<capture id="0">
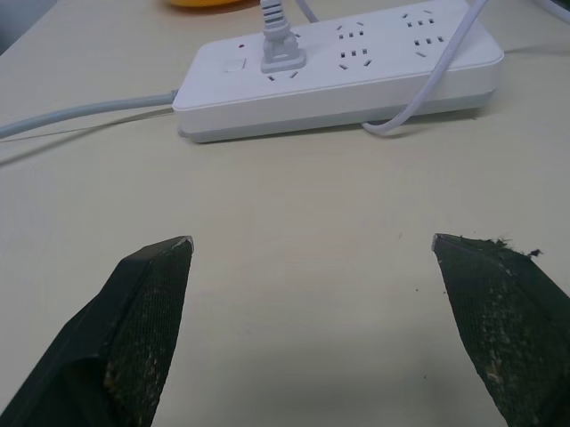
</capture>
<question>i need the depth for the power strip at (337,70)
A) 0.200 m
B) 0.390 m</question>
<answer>A) 0.200 m</answer>
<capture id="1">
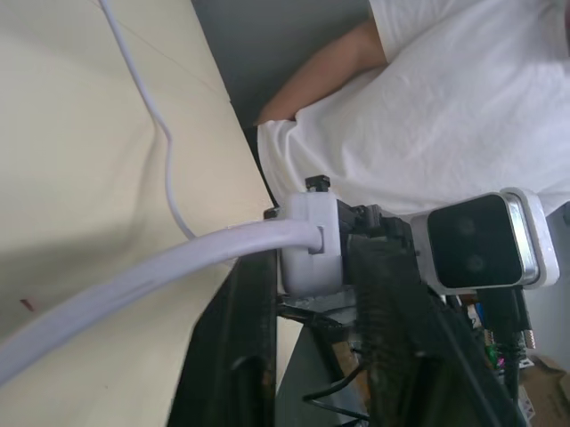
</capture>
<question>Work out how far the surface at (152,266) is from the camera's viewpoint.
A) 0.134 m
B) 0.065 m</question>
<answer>B) 0.065 m</answer>
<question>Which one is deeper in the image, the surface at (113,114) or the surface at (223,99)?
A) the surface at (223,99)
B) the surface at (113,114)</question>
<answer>A) the surface at (223,99)</answer>
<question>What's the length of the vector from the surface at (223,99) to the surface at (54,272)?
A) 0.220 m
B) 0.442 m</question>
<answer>B) 0.442 m</answer>
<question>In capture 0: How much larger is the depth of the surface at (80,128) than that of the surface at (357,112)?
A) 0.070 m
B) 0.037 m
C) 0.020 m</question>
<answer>A) 0.070 m</answer>
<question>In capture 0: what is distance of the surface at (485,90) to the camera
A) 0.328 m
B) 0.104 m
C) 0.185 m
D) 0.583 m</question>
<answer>C) 0.185 m</answer>
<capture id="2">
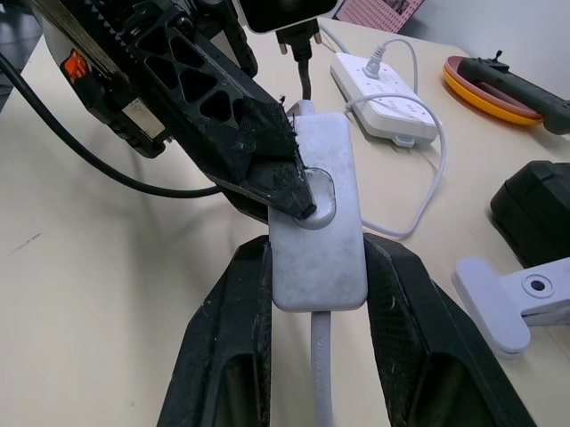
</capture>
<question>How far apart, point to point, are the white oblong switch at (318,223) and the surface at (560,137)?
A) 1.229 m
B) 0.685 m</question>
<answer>B) 0.685 m</answer>
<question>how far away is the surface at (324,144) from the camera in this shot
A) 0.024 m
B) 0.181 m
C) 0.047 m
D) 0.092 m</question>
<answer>D) 0.092 m</answer>
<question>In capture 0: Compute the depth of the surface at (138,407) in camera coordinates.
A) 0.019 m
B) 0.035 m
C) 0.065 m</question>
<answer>C) 0.065 m</answer>
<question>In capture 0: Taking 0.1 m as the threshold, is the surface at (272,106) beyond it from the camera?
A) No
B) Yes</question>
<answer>B) Yes</answer>
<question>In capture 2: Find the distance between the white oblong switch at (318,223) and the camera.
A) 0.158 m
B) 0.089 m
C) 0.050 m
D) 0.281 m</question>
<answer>B) 0.089 m</answer>
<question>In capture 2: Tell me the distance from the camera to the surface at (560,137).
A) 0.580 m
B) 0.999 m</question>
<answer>A) 0.580 m</answer>
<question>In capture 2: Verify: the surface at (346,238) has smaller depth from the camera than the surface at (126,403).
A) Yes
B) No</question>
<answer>A) Yes</answer>
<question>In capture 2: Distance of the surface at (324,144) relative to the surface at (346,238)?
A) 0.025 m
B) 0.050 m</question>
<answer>A) 0.025 m</answer>
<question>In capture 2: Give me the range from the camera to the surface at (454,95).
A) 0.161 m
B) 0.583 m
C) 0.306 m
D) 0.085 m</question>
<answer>B) 0.583 m</answer>
